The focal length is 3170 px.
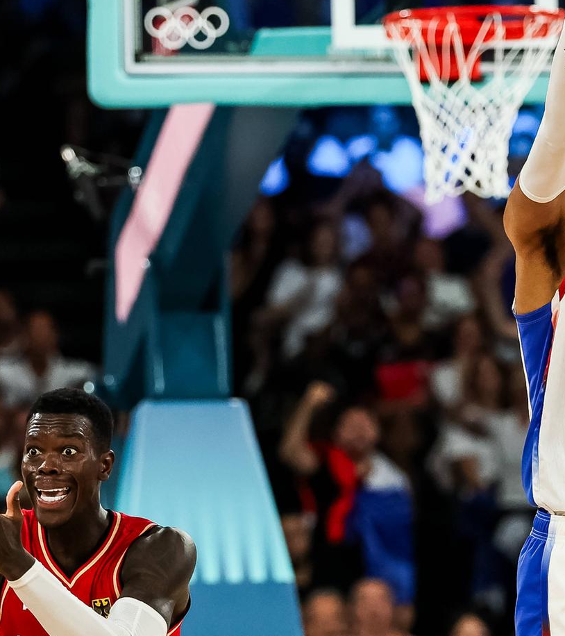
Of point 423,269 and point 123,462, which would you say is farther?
point 423,269

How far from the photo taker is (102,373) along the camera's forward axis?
19873 millimetres

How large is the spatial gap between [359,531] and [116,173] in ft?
8.28

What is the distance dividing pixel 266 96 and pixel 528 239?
15.8 feet

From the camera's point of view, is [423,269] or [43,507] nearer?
[43,507]

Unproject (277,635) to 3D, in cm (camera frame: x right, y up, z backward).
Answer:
(-2, -127, -1271)

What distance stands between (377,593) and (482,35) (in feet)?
14.1

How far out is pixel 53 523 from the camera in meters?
8.00

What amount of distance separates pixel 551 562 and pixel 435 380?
12.2 metres

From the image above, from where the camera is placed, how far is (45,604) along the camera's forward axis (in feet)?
23.4

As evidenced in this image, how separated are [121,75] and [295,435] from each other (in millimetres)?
6567

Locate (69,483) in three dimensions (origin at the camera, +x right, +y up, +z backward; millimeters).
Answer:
(-535, -416, -7971)

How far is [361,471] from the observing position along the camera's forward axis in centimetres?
1768

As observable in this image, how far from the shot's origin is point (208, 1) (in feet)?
42.0

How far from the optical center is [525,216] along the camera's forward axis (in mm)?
7244

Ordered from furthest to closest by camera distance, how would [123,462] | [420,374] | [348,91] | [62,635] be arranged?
[420,374] > [123,462] > [348,91] > [62,635]

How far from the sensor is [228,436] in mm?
14418

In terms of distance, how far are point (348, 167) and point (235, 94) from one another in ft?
32.6

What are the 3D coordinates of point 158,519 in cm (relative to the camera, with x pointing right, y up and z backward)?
(-53, -85, -1348)

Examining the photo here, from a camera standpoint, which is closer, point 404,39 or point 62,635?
point 62,635

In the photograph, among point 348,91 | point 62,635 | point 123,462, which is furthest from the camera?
point 123,462

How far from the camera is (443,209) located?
2115 centimetres

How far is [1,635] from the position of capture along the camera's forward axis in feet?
26.8
